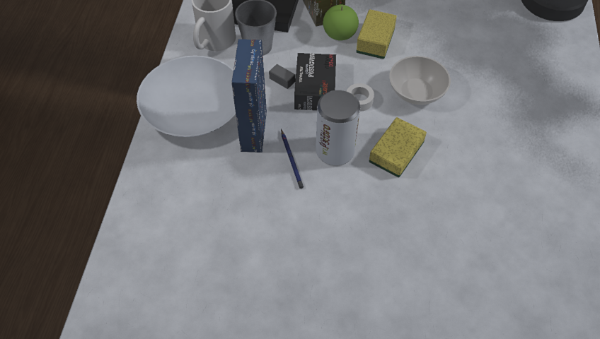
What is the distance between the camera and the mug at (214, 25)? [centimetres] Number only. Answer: 114.0
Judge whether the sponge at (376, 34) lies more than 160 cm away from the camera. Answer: no
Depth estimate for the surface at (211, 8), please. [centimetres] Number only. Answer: 119.6
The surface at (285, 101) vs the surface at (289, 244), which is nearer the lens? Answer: surface at (289, 244)
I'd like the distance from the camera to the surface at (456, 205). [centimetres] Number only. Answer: 100.5
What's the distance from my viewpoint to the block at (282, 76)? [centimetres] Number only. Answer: 112.9
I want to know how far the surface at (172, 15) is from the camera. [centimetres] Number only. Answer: 244.7
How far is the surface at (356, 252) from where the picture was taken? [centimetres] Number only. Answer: 95.8
